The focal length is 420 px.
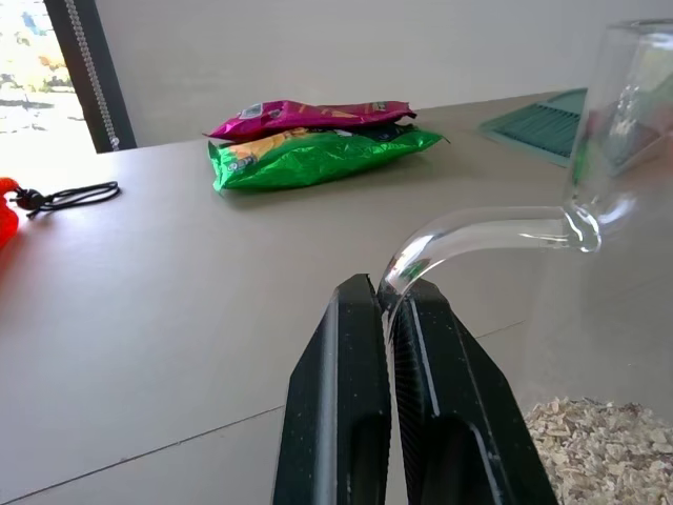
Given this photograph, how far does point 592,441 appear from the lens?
137mm

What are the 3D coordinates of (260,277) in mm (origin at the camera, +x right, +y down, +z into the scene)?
(-43, 13, 233)

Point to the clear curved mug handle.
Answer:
(473,233)

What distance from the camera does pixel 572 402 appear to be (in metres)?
0.144

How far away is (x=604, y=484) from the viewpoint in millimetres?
127

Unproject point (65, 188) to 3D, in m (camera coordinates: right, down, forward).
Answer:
(-0.232, -0.056, 0.351)

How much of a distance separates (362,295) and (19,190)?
0.327m

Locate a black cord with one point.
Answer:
[64,195]

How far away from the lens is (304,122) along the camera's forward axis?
1.218 ft

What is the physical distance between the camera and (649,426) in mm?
140

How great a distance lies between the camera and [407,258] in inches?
3.65

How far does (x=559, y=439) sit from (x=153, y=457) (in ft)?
0.452

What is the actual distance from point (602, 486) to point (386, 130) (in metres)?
0.314

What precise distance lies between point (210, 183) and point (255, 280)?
155 mm

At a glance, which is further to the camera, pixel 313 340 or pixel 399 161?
pixel 399 161

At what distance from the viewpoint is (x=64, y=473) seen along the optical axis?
0.137 metres

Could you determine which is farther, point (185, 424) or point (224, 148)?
point (224, 148)

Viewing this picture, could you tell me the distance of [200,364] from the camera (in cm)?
17.8

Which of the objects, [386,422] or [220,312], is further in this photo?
[220,312]
